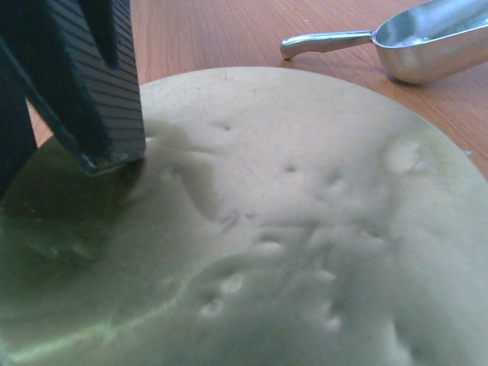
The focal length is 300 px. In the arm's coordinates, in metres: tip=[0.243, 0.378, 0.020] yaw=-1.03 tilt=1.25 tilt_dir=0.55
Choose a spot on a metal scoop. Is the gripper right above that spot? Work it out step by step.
Metal scoop: at (436, 40)
Spot straight below the gripper: (248, 300)
Error right in the picture ≈ 0.102 m
Error up in the picture ≈ 0.127 m
Picture right, in the arm's axes = (cos(yaw), sin(yaw)) = (cos(-1.03), sin(-1.03)) = (0.515, -0.857)
Picture up, in the arm's axes = (-sin(yaw), cos(yaw)) = (0.857, 0.515)
Move = error right × picture right + error up × picture up = 0.102 × (0.515, -0.857) + 0.127 × (0.857, 0.515) = (0.161, -0.022) m
Target = tip + move = (0.243, 0.378) + (0.161, -0.022) = (0.404, 0.356) m
Length of the move = √(0.161² + (-0.022)²) = 0.162 m
Lined up (within 0.02 m)? 0.162 ≥ 0.02, so no
